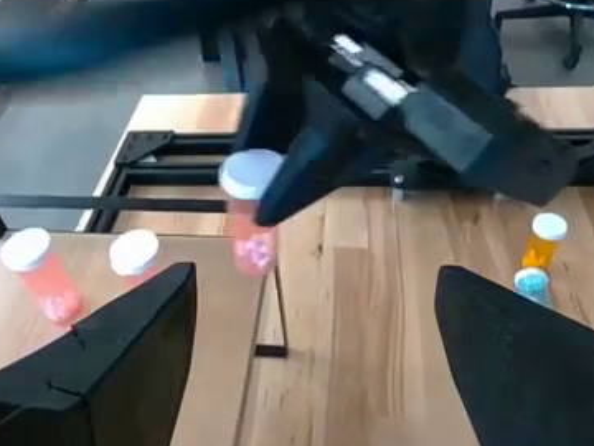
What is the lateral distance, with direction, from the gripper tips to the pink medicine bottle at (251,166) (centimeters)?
left 2.6 centimeters

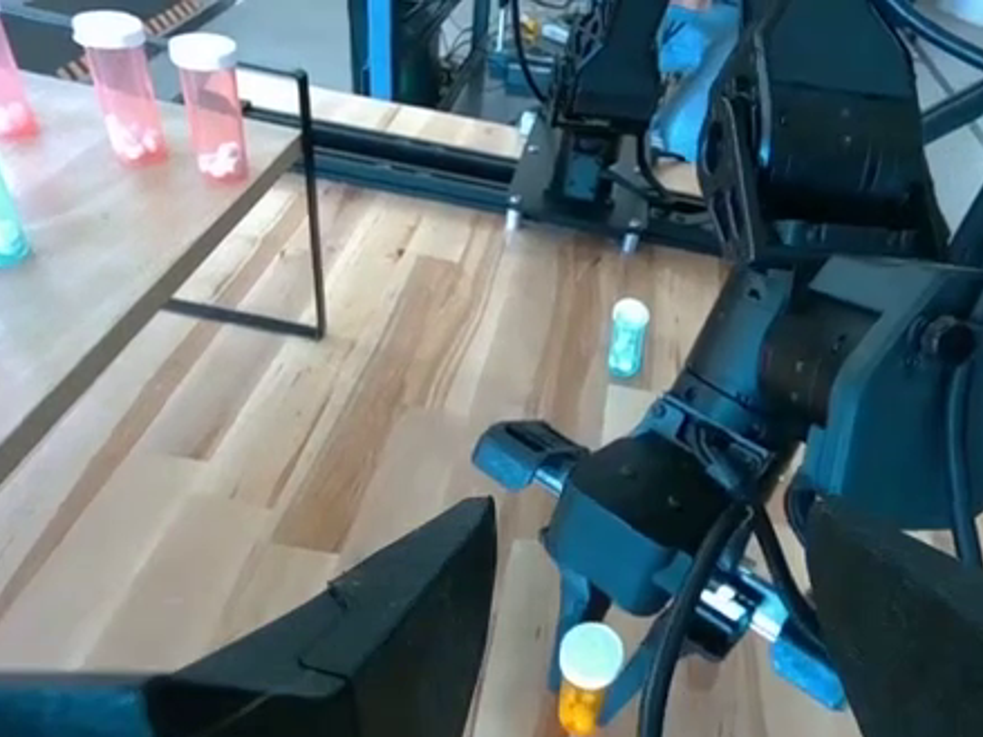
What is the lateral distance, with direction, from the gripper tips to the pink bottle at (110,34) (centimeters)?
left 22.8 centimeters

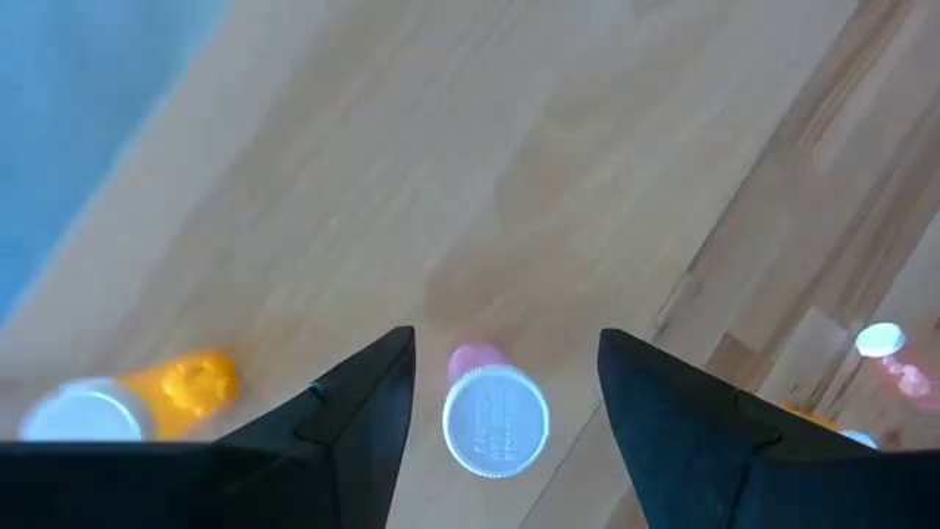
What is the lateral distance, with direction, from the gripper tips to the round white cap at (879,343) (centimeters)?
right 28.3 centimeters

